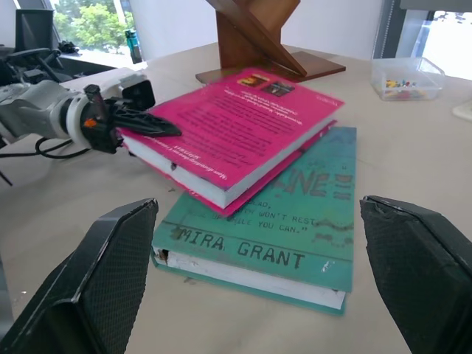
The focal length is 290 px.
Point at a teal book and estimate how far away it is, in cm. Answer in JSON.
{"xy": [284, 248], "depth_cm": 22.9}
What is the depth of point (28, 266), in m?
0.27
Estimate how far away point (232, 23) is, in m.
0.61
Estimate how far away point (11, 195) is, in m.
0.36
